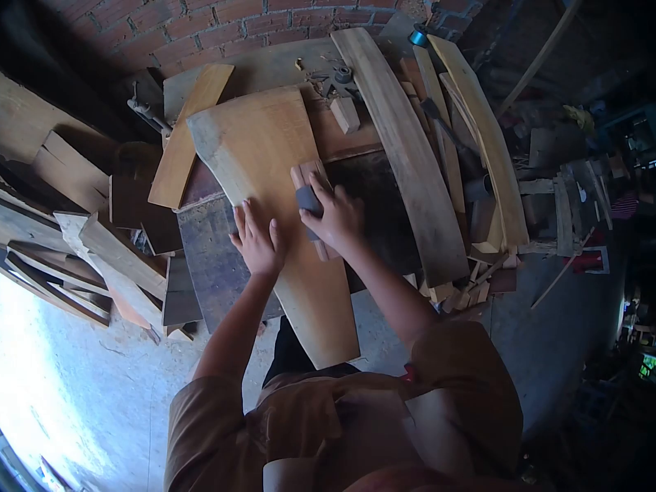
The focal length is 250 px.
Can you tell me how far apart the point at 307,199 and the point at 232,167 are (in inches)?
6.73

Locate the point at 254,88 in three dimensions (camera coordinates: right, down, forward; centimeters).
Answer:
(-17.4, -39.4, 51.8)

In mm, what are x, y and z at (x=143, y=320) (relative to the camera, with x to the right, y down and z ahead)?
(-954, 395, 1009)

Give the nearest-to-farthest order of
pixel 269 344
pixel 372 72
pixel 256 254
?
1. pixel 256 254
2. pixel 372 72
3. pixel 269 344

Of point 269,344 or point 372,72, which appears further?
point 269,344

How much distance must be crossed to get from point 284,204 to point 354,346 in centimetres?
32.9

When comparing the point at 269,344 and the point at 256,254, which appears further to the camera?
the point at 269,344

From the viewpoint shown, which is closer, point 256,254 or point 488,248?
point 256,254

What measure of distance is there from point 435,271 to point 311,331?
0.283m

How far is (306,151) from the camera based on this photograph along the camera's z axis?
48.0 cm

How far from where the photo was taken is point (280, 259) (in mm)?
449

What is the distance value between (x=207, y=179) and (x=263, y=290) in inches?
10.38

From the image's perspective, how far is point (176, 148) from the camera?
443mm

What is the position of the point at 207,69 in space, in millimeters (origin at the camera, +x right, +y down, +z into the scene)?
(-284, -434, 452)

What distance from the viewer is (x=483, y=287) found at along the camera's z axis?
4.429 feet

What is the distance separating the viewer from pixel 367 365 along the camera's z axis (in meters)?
1.278

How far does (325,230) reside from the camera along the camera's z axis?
41.6 cm

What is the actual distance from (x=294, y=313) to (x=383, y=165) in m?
0.377

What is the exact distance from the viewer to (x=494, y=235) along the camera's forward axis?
48.4 centimetres

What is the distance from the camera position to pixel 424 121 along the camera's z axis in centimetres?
50.5

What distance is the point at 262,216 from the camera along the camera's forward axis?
0.452m

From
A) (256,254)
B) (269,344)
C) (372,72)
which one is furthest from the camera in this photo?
(269,344)

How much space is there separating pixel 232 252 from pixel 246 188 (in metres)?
0.132
